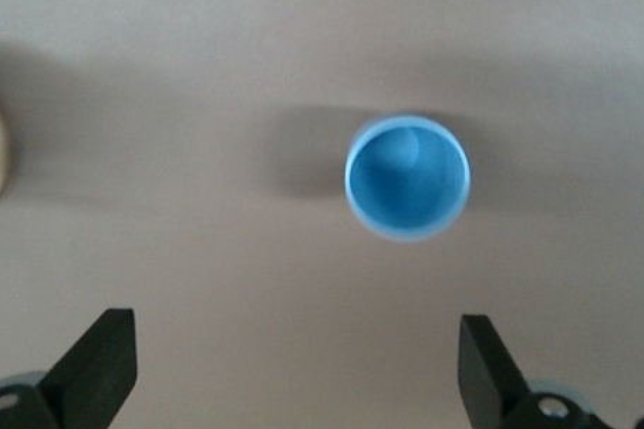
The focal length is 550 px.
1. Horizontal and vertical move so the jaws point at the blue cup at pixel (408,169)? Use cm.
7.1 centimetres to the right, 1.1 centimetres up.
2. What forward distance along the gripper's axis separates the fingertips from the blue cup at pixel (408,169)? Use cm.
28.3 centimetres.
